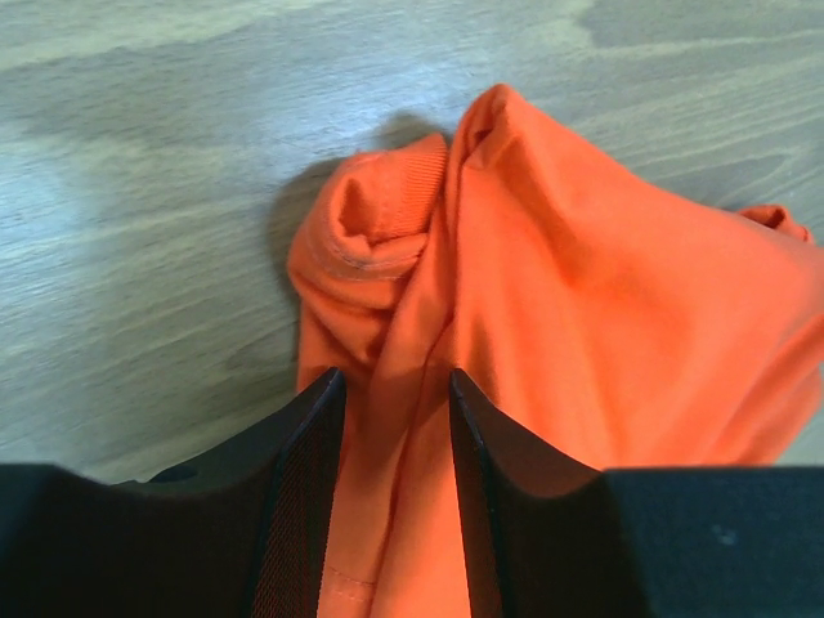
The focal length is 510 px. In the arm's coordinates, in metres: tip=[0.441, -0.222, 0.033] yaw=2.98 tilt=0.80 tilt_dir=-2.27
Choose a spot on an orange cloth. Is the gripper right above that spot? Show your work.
Orange cloth: pixel (641, 322)
Going straight down, the gripper lands at: (393, 378)
Error right in the image ≈ 0.080 m
Error up in the image ≈ 0.012 m
Image right, in the arm's axes = (cos(yaw), sin(yaw)) = (cos(2.98), sin(2.98)) = (-0.987, 0.161)
Image up, in the arm's axes = (-sin(yaw), cos(yaw)) = (-0.161, -0.987)
Move = error right × image right + error up × image up = 0.080 × (-0.987, 0.161) + 0.012 × (-0.161, -0.987) = (-0.081, 0.001) m
Target = tip + move = (0.441, -0.222) + (-0.081, 0.001) = (0.360, -0.221) m
Length of the move = √((-0.081)² + 0.001²) = 0.081 m
Lined up (within 0.02 m)? 0.081 ≥ 0.02, so no
